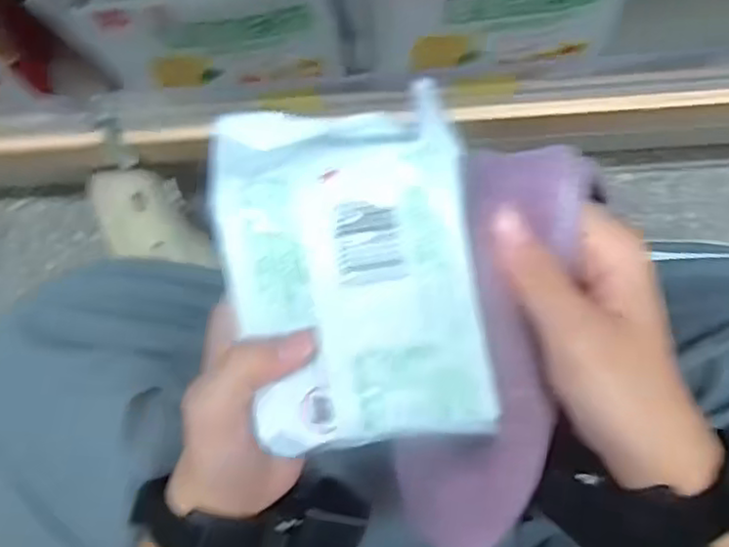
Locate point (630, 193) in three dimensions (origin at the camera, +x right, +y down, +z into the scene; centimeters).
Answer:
(21.5, -6.4, 54.7)

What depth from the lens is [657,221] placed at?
21.35 inches

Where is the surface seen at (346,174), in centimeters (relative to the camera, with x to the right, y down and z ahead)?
(-0.7, -3.7, 25.2)

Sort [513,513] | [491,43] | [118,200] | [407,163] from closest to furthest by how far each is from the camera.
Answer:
[407,163] → [513,513] → [491,43] → [118,200]

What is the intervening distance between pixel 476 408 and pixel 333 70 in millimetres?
219

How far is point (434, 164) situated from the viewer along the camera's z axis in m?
0.244

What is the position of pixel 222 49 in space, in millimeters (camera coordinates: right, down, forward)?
(-74, -117, 351)

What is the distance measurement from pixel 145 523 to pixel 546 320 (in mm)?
197

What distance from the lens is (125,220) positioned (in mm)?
470

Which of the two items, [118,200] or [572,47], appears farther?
[118,200]

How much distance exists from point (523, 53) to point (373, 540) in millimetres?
301

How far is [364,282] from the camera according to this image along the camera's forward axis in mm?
254

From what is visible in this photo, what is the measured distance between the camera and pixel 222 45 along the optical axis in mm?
349

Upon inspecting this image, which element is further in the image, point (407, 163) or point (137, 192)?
point (137, 192)

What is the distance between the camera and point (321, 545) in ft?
1.042

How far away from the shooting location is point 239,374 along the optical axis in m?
0.253

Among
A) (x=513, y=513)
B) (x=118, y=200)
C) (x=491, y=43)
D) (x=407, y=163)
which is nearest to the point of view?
(x=407, y=163)

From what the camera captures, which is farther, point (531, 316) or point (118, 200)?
point (118, 200)

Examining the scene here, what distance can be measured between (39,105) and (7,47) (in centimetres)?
3.4

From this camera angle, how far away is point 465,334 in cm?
25.2

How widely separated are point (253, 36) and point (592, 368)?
0.760 feet

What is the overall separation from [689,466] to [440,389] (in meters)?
0.099

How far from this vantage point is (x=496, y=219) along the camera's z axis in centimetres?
25.7
